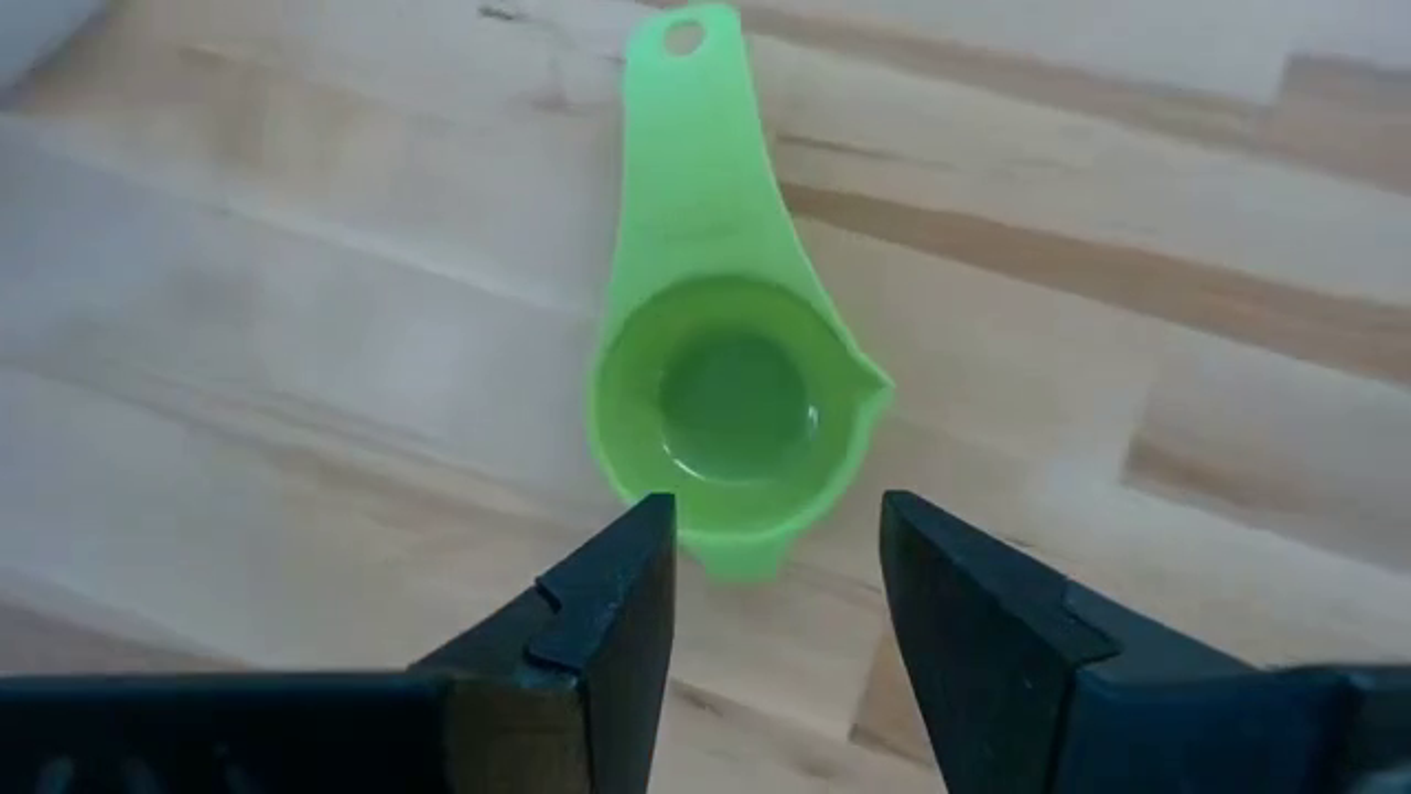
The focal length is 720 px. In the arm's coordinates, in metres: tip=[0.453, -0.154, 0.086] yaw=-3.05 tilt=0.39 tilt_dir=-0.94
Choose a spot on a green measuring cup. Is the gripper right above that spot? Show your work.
Green measuring cup: at (739, 409)
Where the gripper would land: (818, 471)
Gap right in the picture ≈ -0.024 m
Gap up in the picture ≈ 0.014 m
Picture right, in the arm's axes = (cos(yaw), sin(yaw)) = (cos(-3.05), sin(-3.05)) = (-0.996, -0.091)
Picture up, in the arm's axes = (-sin(yaw), cos(yaw)) = (0.091, -0.996)
Move = gap right × picture right + gap up × picture up = -0.024 × (-0.996, -0.091) + 0.014 × (0.091, -0.996) = (0.025, -0.012) m
Goal = tip + move = (0.453, -0.154) + (0.025, -0.012) = (0.478, -0.166) m
Length of the move = √(0.025² + (-0.012)²) = 0.028 m
Lined up (within 0.02 m)? 0.028 ≥ 0.02, so no
